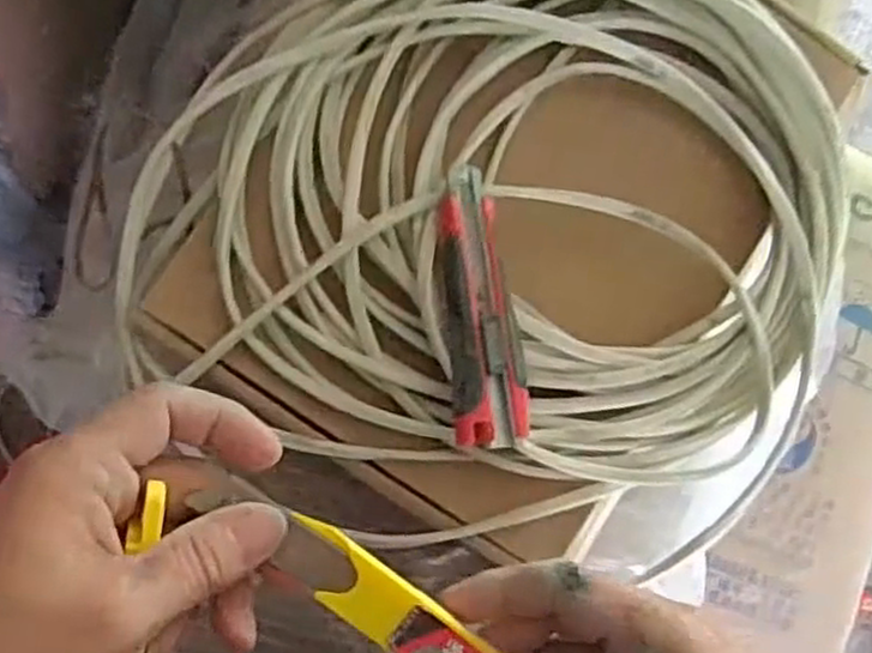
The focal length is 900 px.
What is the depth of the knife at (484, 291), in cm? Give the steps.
Opposite edges: (466, 166), (495, 449)
Physical size across the view ≈ 13.8 cm
Apparent size = sqrt((495 - 466)^2 + (449 - 166)^2) = 284 px
Depth = focal length * physical size / apparent size = 900 * 13.8 / 284 = 43.7 cm
